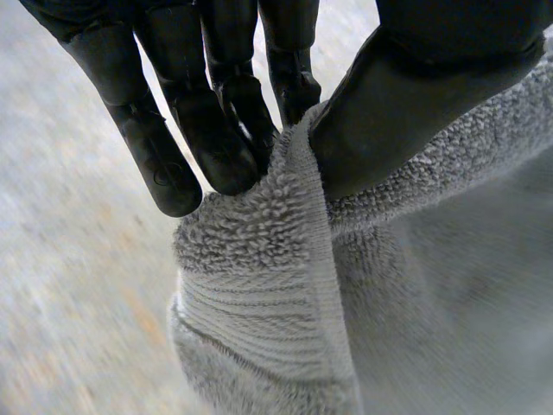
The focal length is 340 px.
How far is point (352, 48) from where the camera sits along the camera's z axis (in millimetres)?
745

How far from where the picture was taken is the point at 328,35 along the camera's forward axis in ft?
2.48
